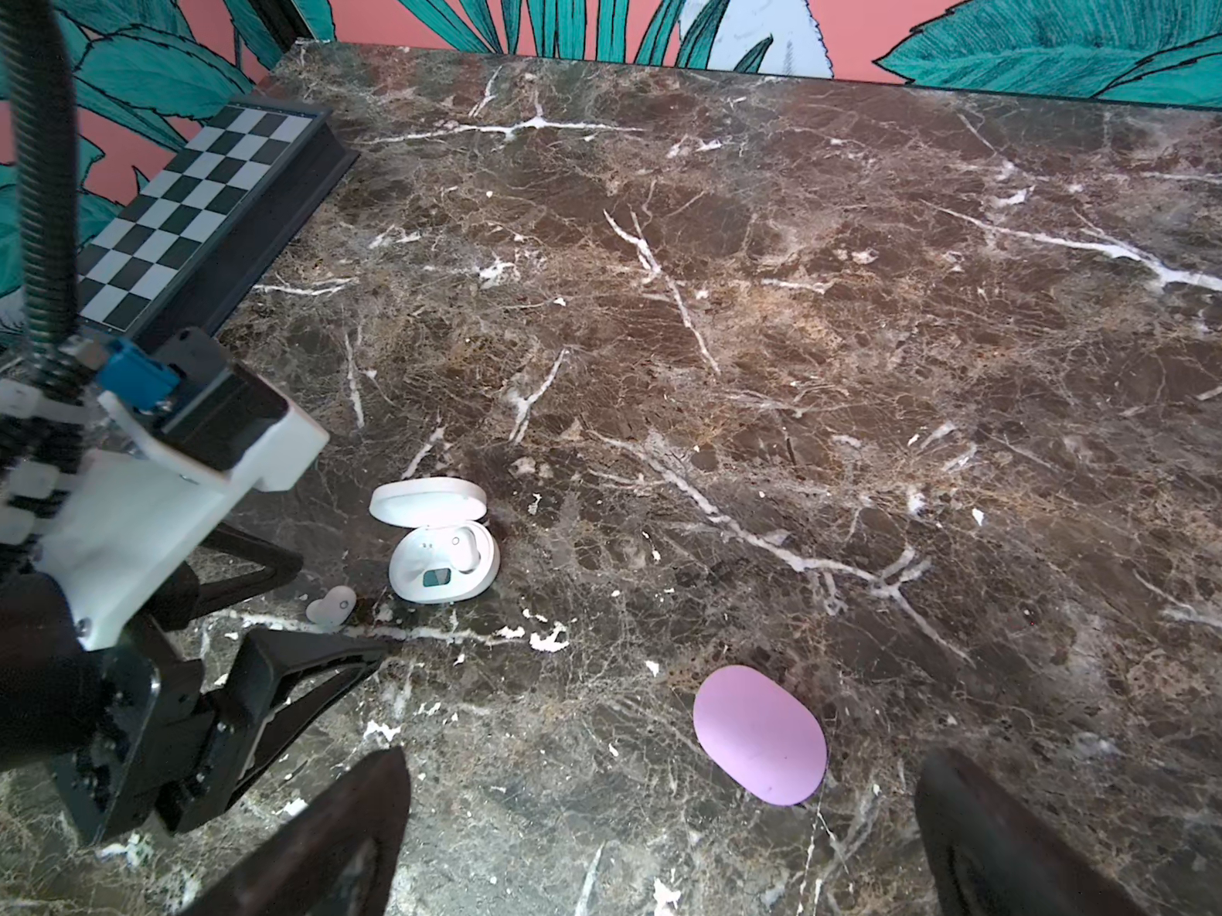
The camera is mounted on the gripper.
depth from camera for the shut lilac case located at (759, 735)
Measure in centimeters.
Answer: 22
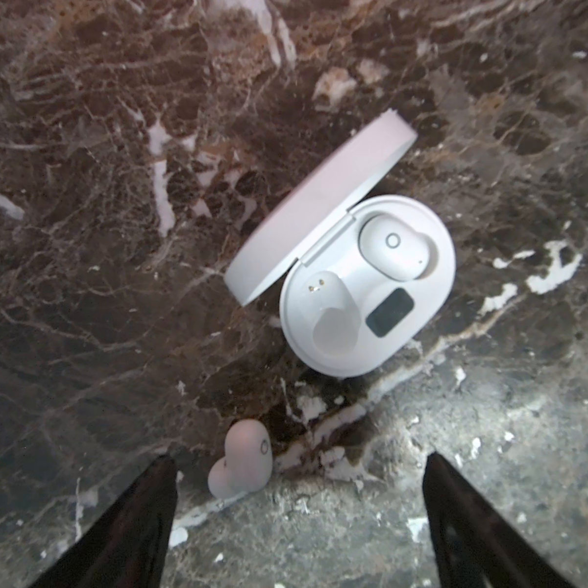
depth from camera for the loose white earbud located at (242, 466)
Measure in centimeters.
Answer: 11
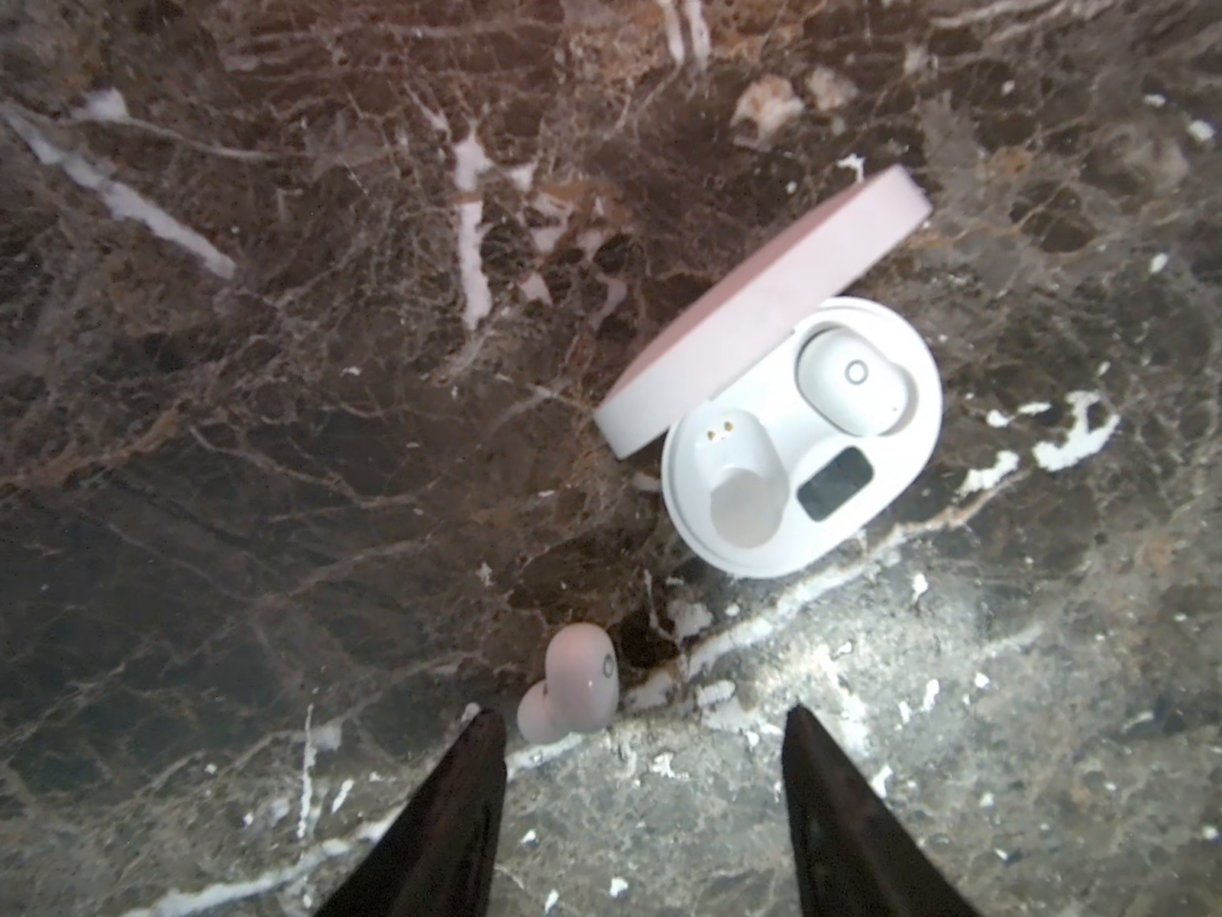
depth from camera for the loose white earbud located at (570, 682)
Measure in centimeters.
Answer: 11
